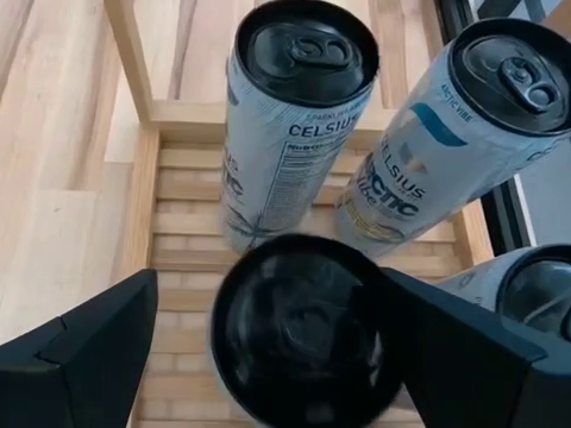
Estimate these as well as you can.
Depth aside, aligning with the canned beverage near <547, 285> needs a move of 3in right and 0in down.
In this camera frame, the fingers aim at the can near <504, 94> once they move up.
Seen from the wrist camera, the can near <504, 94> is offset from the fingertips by 4in right.
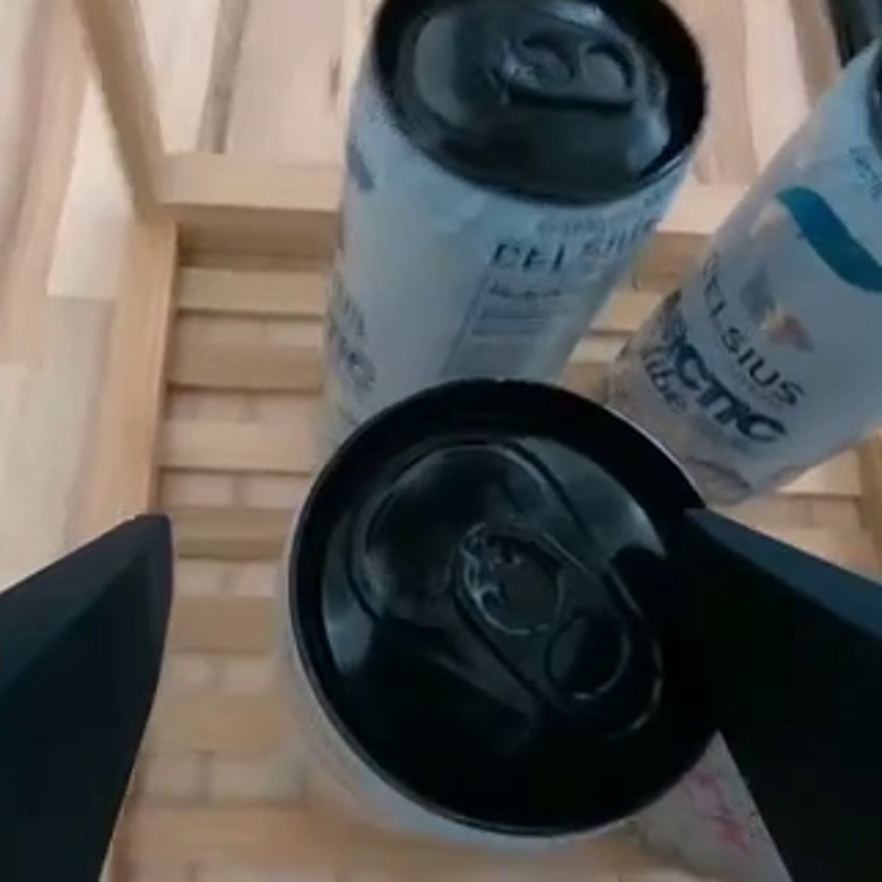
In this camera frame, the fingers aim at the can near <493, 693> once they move down.
